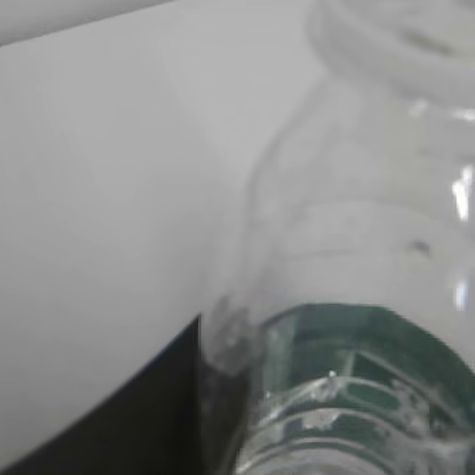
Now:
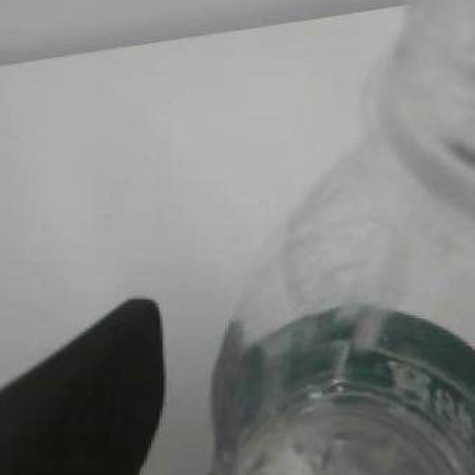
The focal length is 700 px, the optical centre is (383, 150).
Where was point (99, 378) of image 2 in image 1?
on the gripper
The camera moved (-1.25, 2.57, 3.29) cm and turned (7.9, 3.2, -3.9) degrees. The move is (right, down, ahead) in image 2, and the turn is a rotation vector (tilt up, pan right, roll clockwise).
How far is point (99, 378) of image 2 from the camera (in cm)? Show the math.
Match in image 1: it moves with the camera, so can't triangulate
Estimated depth ~ 9.4 cm
